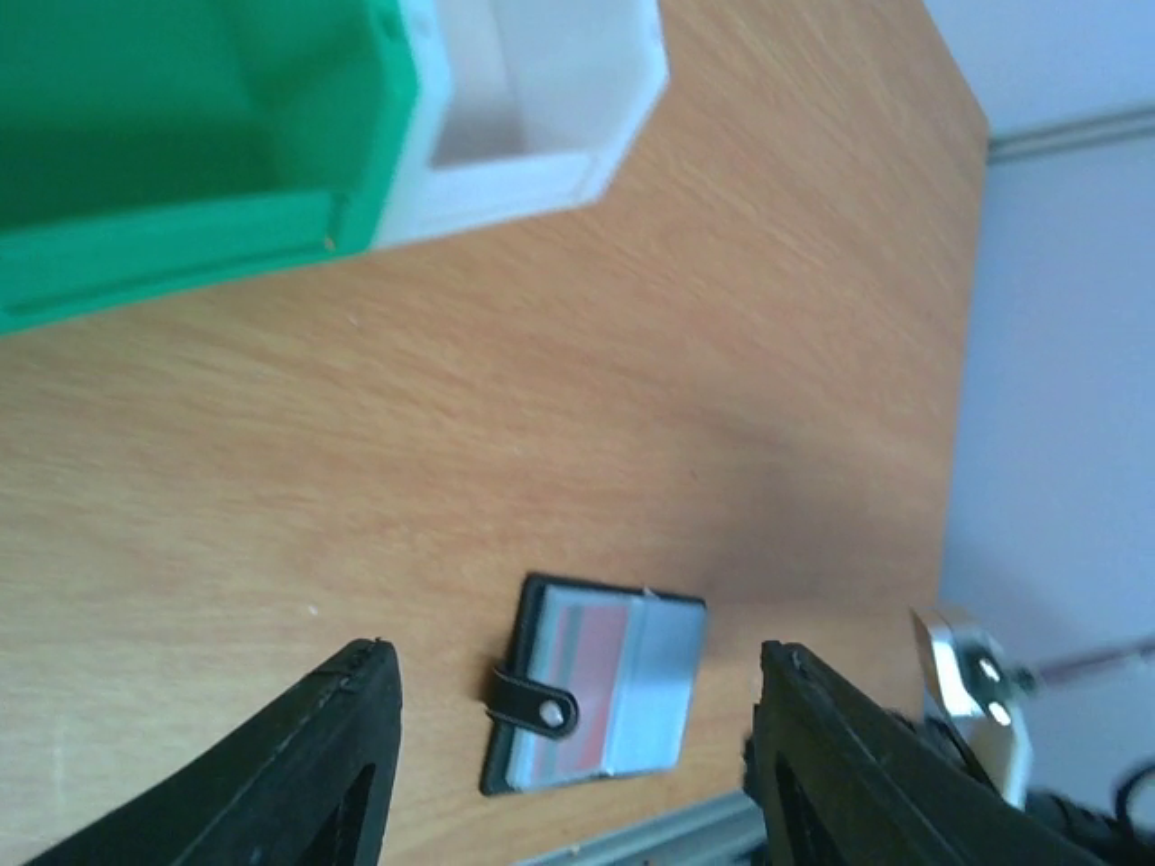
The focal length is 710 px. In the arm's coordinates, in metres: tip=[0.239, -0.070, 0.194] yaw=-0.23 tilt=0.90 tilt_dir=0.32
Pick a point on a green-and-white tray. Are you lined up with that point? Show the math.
Green-and-white tray: at (183, 271)
Spot straight below the gripper: (150, 517)
Gap right in the image ≈ -0.002 m
Gap up in the image ≈ 0.074 m
Image right, in the arm's axes = (cos(yaw), sin(yaw)) = (cos(-0.23), sin(-0.23)) = (0.974, -0.228)
Image up, in the arm's axes = (-sin(yaw), cos(yaw)) = (0.228, 0.974)
Move = gap right × image right + gap up × image up = -0.002 × (0.974, -0.228) + 0.074 × (0.228, 0.974) = (0.015, 0.073) m
Target = tip + move = (0.239, -0.070) + (0.015, 0.073) = (0.254, 0.003) m
Distance to move = √(0.015² + 0.073²) = 0.075 m
Lined up (within 0.02 m)? 0.075 ≥ 0.02, so no
